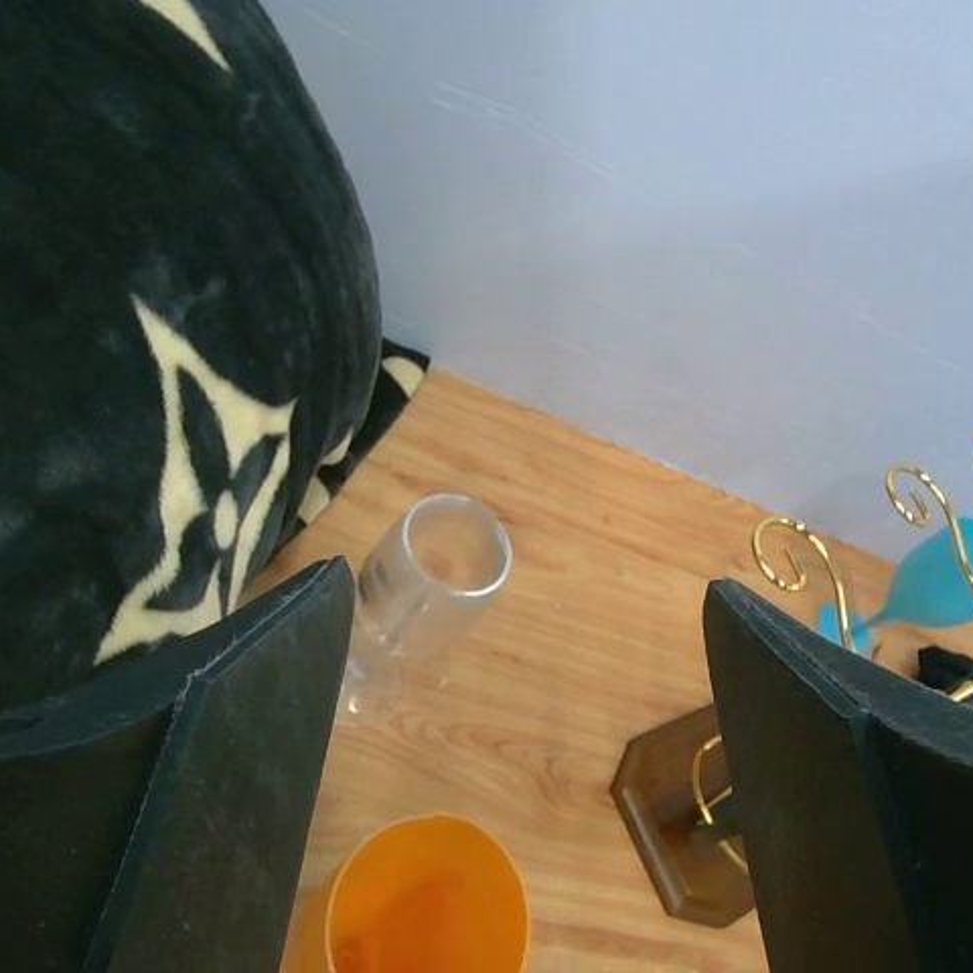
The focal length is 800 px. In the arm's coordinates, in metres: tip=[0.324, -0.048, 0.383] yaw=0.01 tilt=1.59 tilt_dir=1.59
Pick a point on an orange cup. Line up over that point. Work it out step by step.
Orange cup: pixel (426, 901)
Going straight down, the gripper lands at: (186, 948)
Gap right in the picture ≈ 0.090 m
Gap up in the picture ≈ 0.014 m
Picture right, in the arm's axes = (cos(yaw), sin(yaw)) = (cos(0.01), sin(0.01)) = (1.000, 0.010)
Picture up, in the arm's axes = (-sin(yaw), cos(yaw)) = (-0.010, 1.000)
Move = gap right × picture right + gap up × picture up = 0.090 × (1.000, 0.010) + 0.014 × (-0.010, 1.000) = (0.090, 0.015) m
New position = tip + move = (0.324, -0.048) + (0.090, 0.015) = (0.414, -0.033) m
Length of the move = √(0.090² + 0.015²) = 0.091 m
Lined up before the move (within 0.02 m)? 0.091 ≥ 0.02, so no
